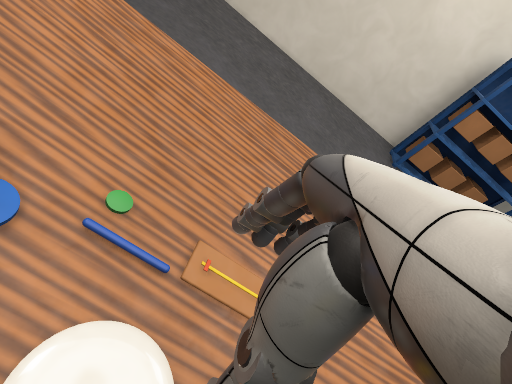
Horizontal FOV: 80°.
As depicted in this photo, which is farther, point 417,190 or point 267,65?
point 267,65

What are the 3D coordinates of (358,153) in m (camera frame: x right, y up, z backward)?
(1.182, 0.444, -3.510)

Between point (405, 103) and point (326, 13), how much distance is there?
1.57 meters

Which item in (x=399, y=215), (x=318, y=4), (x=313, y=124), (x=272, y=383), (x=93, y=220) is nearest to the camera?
(x=399, y=215)

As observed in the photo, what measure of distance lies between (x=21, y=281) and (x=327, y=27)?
417.7 cm

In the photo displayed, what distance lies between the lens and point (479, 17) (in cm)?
337.0

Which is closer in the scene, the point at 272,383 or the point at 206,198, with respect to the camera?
the point at 272,383

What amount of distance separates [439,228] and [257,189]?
2.107 feet

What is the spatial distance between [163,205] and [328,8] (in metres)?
3.95

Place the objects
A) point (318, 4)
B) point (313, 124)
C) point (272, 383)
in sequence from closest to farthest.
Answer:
point (272, 383) < point (313, 124) < point (318, 4)

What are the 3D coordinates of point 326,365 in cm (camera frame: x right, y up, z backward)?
(12.4, -30.5, -53.5)

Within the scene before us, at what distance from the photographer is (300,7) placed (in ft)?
12.10

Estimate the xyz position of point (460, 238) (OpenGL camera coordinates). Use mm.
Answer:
(40, -9, -60)

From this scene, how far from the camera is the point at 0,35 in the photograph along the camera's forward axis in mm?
530

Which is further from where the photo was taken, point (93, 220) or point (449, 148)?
point (449, 148)

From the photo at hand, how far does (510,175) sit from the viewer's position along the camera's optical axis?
374.4 centimetres

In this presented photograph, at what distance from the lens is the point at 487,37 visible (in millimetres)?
3464

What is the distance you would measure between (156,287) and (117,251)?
7.6 centimetres

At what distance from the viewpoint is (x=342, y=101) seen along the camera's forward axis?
14.006 feet

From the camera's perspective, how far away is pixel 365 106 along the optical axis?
13.915 ft

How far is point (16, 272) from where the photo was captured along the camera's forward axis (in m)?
0.35

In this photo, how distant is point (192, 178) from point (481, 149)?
13.640ft

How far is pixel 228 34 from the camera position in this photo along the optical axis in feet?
10.71
